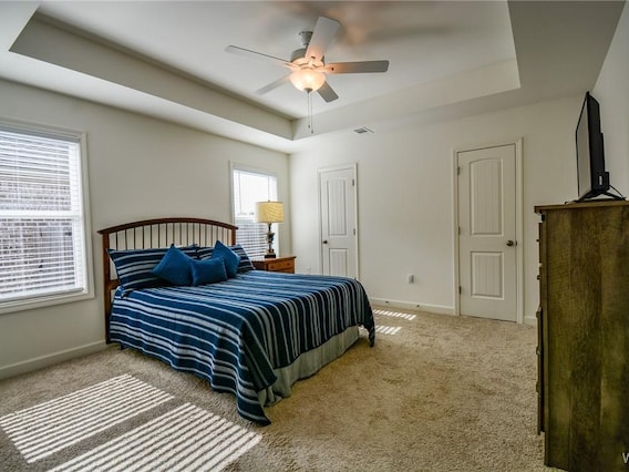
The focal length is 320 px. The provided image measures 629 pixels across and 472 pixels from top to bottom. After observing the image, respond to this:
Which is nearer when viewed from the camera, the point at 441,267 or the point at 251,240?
the point at 441,267

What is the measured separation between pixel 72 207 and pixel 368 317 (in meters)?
3.01

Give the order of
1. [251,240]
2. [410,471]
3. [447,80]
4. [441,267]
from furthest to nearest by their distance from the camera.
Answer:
[251,240] → [441,267] → [447,80] → [410,471]

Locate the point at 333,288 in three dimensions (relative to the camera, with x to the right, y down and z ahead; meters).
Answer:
(0.17, 0.47, 2.85)

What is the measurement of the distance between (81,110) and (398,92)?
3.31 m

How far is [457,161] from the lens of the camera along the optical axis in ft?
13.0

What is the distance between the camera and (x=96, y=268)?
3216mm

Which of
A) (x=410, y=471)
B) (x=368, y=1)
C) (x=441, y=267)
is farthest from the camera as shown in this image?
(x=441, y=267)

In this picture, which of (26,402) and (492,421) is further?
(26,402)

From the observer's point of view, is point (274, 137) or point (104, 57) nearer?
point (104, 57)

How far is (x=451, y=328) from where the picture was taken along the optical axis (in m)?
3.53

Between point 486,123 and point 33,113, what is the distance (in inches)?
180

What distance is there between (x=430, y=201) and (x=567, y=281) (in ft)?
9.31

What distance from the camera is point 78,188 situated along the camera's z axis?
10.2 feet

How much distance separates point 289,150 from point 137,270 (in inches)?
120

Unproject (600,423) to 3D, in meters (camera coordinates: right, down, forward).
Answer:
(1.26, 0.83, 1.40)

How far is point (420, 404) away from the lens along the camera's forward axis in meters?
2.07

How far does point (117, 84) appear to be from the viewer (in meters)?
2.83

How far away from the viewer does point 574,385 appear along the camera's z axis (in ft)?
4.74

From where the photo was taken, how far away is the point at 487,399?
2.11 metres

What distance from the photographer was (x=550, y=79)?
114 inches

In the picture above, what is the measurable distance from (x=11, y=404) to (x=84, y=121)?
244cm

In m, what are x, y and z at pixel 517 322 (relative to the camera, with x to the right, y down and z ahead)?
(2.32, 0.99, 3.62)
